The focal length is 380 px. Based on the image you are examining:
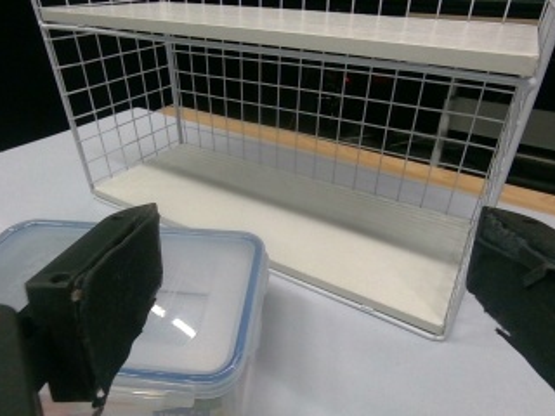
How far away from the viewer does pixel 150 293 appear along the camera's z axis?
0.089 metres

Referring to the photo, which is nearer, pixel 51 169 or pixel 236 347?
pixel 236 347

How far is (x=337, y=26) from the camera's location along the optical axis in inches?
10.38

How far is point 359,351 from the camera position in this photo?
0.271 meters

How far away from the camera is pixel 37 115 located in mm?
775

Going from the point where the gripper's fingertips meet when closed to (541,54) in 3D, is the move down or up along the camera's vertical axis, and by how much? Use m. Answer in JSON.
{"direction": "up", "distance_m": 0.079}

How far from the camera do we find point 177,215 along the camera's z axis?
0.393 meters

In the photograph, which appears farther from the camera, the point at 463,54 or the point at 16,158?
the point at 16,158

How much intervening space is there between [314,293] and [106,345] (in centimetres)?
26.0

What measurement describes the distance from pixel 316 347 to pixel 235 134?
412mm

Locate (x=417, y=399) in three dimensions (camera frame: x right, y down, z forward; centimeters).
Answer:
(9.0, 12.3, 24.1)

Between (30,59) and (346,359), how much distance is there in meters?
0.823

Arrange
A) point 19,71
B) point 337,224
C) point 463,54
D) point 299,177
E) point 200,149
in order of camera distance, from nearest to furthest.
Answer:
1. point 463,54
2. point 337,224
3. point 299,177
4. point 200,149
5. point 19,71

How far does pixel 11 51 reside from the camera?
71.5cm

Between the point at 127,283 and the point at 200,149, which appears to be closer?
the point at 127,283

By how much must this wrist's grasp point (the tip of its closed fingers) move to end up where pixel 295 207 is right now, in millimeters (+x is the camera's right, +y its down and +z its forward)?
(11, -7, 294)

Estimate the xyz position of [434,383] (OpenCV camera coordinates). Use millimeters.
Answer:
(105, 117, 250)

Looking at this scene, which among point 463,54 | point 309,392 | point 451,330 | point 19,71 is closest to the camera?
point 463,54

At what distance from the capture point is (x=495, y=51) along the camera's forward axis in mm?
188

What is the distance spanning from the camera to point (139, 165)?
0.489 meters

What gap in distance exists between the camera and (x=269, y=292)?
12.59 inches

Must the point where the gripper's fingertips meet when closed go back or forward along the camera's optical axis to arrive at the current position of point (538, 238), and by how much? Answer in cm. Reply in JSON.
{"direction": "back", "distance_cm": 4.0}

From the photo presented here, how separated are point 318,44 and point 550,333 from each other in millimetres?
206

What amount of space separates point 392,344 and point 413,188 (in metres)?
0.229

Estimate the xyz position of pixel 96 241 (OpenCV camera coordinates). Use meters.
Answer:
(-0.037, 0.007, 0.076)

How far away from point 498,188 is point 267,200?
24.7 centimetres

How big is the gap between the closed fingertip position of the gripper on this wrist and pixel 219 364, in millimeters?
109
